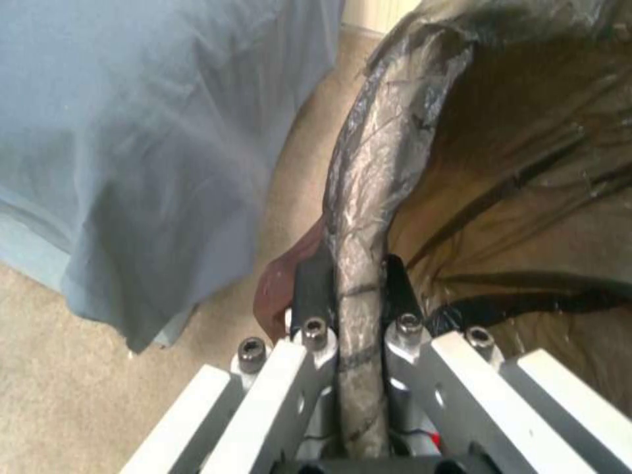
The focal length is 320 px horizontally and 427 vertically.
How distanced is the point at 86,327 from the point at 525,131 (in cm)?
52.9

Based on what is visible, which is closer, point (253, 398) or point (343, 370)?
point (253, 398)

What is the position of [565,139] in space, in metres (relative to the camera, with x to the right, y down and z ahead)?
(0.119, -0.037, 0.152)

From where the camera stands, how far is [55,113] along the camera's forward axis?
201 millimetres

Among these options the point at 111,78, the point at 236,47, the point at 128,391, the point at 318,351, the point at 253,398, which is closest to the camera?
the point at 253,398

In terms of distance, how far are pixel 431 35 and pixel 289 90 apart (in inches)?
11.29

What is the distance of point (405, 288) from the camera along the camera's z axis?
4.61 inches

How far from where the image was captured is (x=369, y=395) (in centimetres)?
9.6

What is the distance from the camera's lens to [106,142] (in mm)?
208

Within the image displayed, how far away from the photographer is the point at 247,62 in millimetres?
271

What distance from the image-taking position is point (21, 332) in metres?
0.442

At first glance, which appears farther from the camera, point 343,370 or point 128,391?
point 128,391

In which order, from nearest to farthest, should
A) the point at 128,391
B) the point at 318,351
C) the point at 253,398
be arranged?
1. the point at 253,398
2. the point at 318,351
3. the point at 128,391

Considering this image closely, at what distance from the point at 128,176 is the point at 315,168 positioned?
374 millimetres

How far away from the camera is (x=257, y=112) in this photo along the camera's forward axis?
0.307 meters

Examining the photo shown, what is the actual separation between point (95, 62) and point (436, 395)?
9.41 inches

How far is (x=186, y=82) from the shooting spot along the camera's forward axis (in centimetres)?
22.9

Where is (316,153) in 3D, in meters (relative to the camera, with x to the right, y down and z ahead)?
(0.005, -0.120, 0.586)

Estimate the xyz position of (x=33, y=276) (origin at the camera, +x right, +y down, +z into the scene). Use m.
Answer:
(-0.403, 0.036, 0.458)

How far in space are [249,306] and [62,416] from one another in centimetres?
24.6

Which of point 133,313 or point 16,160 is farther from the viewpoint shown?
point 133,313

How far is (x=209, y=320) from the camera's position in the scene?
0.456 m

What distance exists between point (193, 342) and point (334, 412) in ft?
1.279
